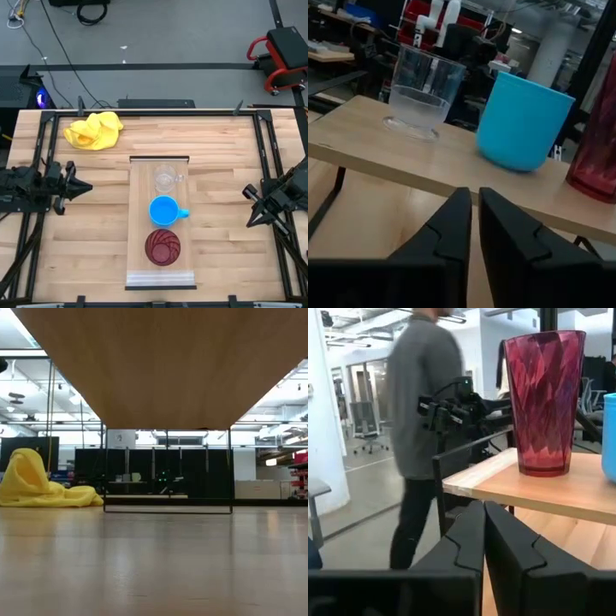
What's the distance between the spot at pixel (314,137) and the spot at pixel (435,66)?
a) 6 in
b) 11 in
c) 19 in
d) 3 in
a)
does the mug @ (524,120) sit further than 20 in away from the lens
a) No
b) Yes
a)
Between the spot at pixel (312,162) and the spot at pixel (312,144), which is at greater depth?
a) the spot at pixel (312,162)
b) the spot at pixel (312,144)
a)
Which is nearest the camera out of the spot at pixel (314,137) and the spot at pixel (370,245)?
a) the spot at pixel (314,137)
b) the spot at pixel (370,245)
a)
